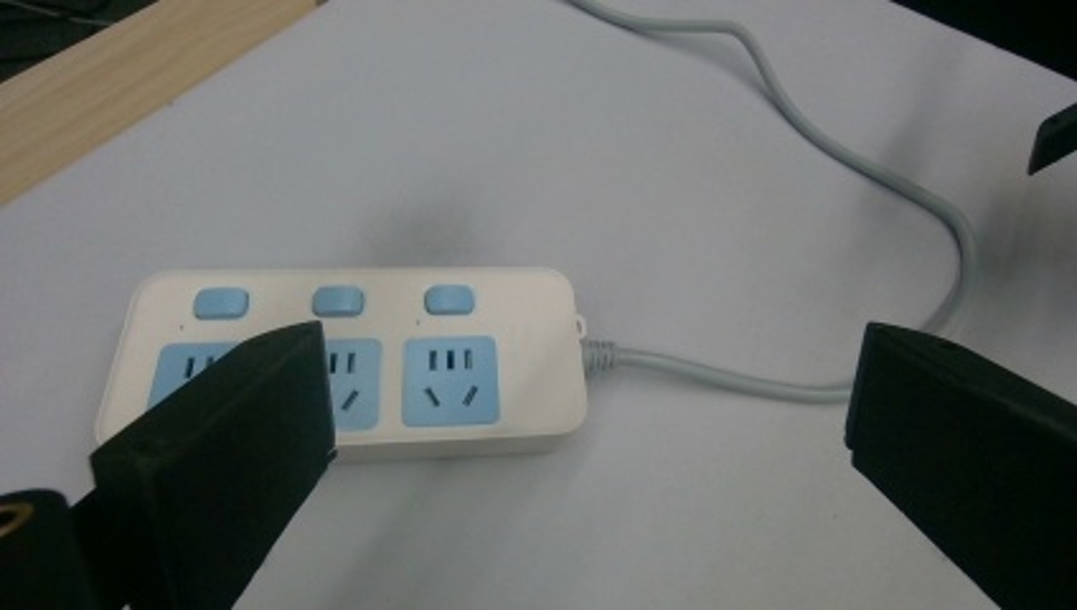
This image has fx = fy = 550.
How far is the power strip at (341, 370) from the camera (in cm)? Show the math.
Actual size ≈ 7.1 cm
Endpoints: (341, 270), (341, 458)
Size in the image = 458 − 270 = 188 px
Depth = focal length × actual size ÷ size in the image = 550 × 7.1 ÷ 188 = 20.8 cm
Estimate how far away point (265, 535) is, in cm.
7.3
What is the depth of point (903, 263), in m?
0.295
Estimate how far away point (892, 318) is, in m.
0.277
